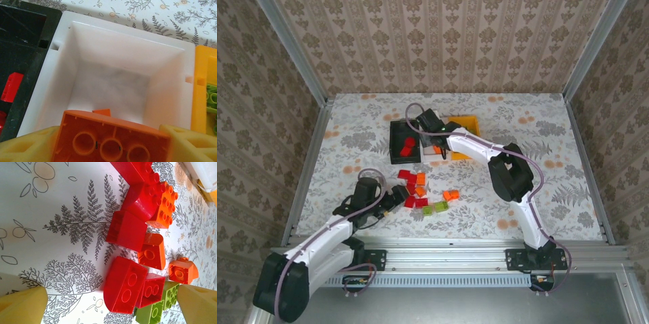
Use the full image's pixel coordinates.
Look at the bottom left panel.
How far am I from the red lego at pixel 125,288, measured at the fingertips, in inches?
Around 1.3 inches, I'd say.
